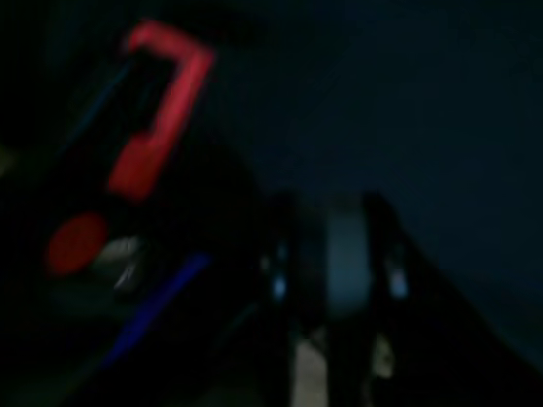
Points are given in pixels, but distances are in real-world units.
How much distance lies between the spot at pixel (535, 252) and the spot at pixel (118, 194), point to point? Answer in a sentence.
A straight line from the spot at pixel (535, 252) to the spot at pixel (118, 194) would be 134 mm long.
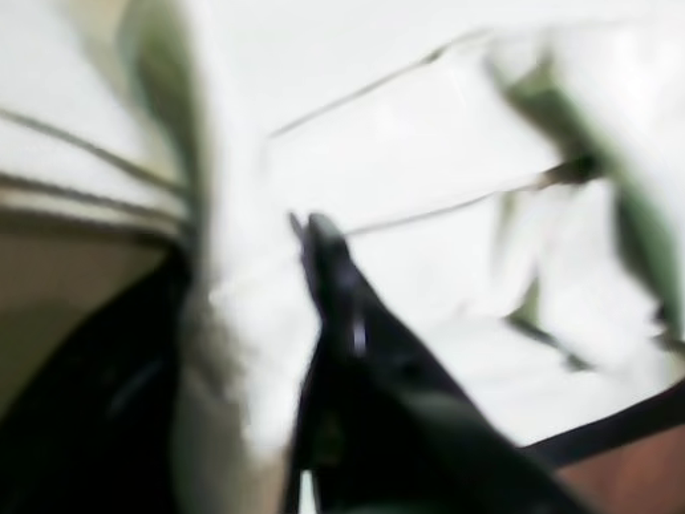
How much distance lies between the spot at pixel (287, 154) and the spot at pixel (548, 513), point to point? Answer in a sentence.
A straight line from the spot at pixel (287, 154) to the spot at pixel (548, 513) would be 139 mm long.
